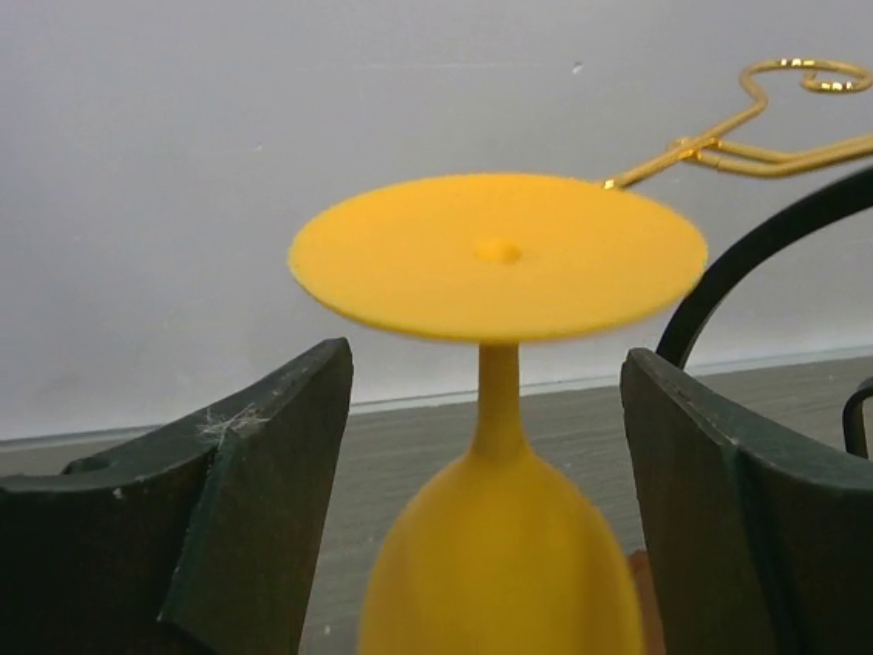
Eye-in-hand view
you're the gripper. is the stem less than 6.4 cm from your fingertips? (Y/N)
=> Y.
